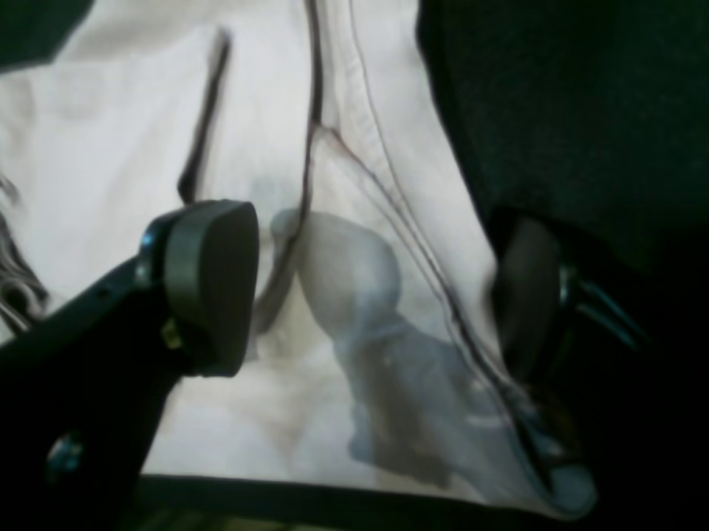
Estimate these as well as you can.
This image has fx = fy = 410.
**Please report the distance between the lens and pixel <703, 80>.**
8 cm.

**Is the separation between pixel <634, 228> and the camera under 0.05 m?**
No.

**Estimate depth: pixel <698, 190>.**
8 cm.

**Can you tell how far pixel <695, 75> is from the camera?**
8 cm.

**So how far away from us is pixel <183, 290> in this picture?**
7 cm.

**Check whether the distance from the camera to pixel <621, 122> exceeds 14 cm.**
No.

